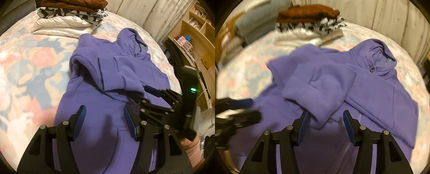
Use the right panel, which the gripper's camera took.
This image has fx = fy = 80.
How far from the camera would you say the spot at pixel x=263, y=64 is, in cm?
About 26.9 cm
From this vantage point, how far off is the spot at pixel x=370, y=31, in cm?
About 73.3 cm
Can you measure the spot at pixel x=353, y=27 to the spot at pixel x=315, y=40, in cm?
About 71.2 cm
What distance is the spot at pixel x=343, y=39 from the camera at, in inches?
About 16.4 in
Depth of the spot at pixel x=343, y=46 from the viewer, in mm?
About 361 mm
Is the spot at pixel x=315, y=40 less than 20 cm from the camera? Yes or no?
No
